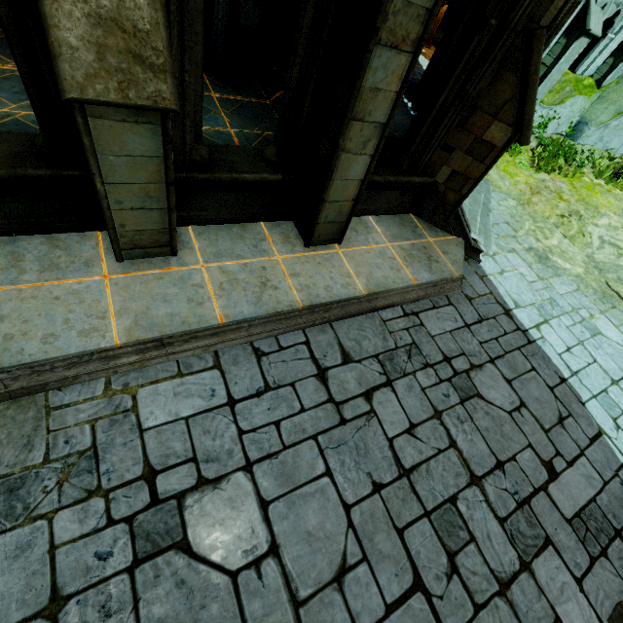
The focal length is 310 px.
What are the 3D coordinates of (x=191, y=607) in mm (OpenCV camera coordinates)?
(-1017, 2507, 2635)

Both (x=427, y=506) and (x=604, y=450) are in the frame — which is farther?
(x=604, y=450)

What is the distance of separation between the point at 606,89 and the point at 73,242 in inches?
649

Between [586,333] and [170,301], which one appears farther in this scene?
[586,333]

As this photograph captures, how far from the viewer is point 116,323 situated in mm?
3453

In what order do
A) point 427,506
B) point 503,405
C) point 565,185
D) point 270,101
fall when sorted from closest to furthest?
point 427,506 < point 503,405 < point 270,101 < point 565,185

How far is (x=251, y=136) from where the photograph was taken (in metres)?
5.30

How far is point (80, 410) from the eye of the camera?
3.16 meters

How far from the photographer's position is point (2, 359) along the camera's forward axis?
294 centimetres

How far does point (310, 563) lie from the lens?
3.05 metres

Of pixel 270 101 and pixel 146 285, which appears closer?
pixel 146 285

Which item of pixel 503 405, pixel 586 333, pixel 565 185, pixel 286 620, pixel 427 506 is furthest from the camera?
pixel 565 185

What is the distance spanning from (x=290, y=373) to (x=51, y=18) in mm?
3700

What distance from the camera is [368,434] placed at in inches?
156

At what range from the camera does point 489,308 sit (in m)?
6.14

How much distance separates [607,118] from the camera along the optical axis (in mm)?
10938

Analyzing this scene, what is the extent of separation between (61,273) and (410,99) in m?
9.57

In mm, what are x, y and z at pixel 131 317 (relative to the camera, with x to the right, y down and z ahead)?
(-2043, 72, 3543)

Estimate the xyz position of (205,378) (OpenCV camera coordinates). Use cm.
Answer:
(-126, 80, 372)

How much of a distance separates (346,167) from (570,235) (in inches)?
342

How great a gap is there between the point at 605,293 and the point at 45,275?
37.6ft

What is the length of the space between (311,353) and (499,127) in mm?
4810

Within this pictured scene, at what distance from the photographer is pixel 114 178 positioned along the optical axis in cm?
304
